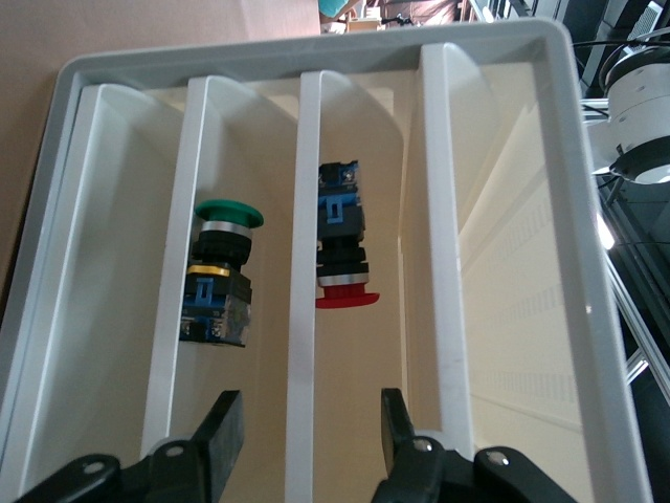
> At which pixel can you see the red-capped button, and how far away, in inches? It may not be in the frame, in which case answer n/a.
column 344, row 253, 8.4 inches
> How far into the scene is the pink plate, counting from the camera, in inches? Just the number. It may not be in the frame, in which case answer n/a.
n/a
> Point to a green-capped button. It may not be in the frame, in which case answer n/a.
column 221, row 272
